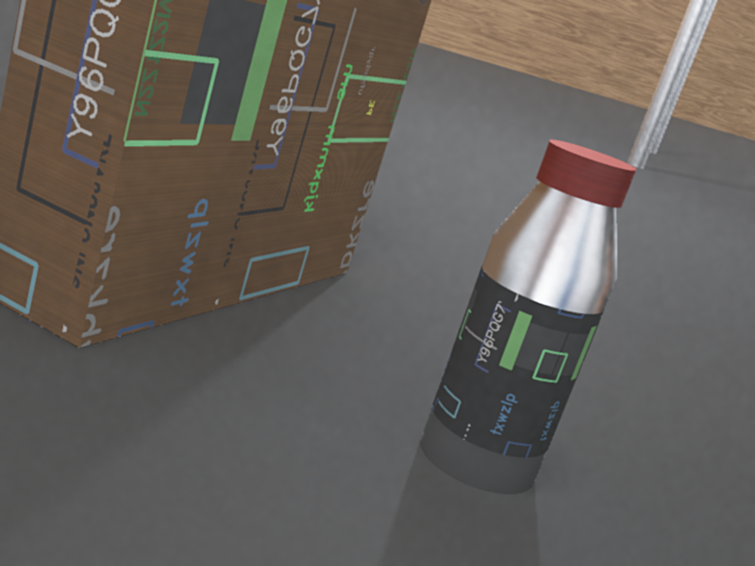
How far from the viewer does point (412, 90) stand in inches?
62.72

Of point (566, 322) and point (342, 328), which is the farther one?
point (342, 328)

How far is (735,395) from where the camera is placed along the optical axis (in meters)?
0.51

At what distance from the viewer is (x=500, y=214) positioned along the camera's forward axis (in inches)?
31.28

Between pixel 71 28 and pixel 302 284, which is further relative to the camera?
pixel 302 284

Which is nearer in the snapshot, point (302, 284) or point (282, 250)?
point (282, 250)

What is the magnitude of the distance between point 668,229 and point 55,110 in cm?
79.7

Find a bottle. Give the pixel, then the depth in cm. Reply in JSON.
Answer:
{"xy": [529, 324], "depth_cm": 30.4}

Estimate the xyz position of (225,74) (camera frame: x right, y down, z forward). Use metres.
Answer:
(-0.056, -0.076, 0.340)

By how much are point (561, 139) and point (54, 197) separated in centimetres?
133.1

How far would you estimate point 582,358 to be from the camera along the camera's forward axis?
12.54 inches

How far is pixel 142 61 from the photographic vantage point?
0.30 metres

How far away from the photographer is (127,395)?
310 millimetres

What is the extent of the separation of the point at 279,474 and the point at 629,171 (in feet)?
0.48

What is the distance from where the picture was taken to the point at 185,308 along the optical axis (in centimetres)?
38.0

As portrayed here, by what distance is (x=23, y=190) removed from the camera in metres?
0.33

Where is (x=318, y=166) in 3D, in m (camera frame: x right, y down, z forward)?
(-0.027, -0.054, 0.430)

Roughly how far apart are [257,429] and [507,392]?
0.279 ft
